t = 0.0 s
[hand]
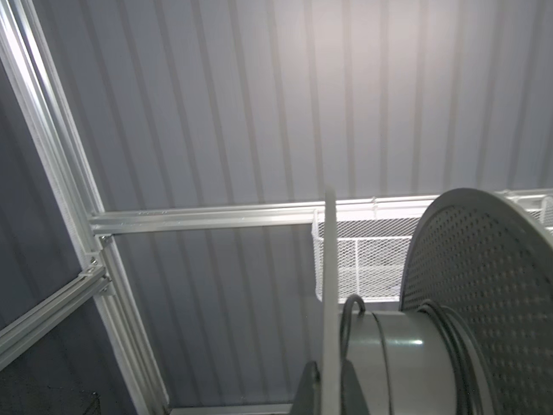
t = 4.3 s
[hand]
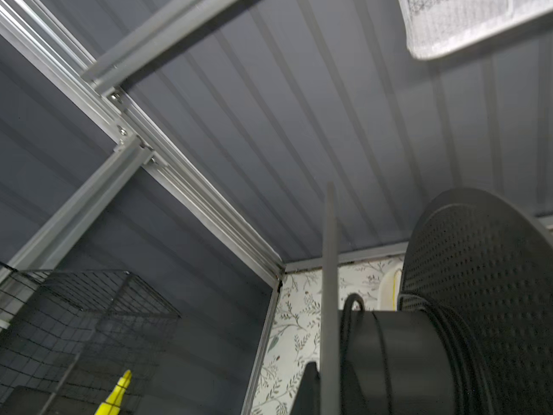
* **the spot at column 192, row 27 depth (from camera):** 355 millimetres
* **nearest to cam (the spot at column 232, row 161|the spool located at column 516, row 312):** The spool located at column 516, row 312
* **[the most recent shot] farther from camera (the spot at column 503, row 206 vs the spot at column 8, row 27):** The spot at column 8, row 27
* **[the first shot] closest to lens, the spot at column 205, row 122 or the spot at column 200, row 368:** The spot at column 205, row 122
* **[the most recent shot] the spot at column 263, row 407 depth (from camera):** 489 millimetres
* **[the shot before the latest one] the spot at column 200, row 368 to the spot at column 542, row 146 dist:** 826 millimetres
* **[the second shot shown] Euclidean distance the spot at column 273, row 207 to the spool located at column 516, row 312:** 506 millimetres
